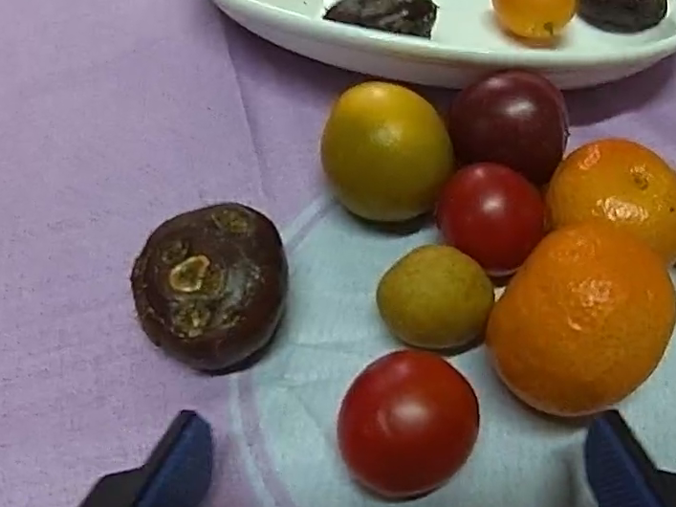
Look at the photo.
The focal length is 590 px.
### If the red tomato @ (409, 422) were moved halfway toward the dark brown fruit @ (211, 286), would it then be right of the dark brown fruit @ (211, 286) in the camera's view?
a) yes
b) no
a

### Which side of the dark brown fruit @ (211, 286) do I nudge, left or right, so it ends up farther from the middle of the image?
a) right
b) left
a

